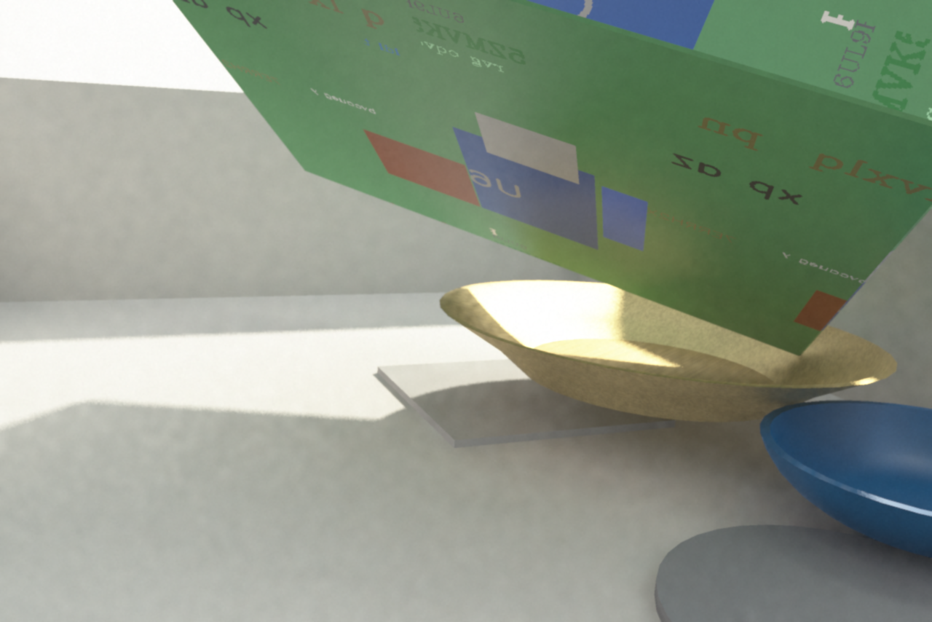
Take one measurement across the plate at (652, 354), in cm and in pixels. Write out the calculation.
Physical size ≈ 12.9 cm
Endpoints: (449, 317), (841, 390)
Size in pixels = √((841 - 449)² + (390 - 317)²) = 399 px
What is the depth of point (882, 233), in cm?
23.0
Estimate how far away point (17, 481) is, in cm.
26.2
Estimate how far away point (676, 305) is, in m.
0.362
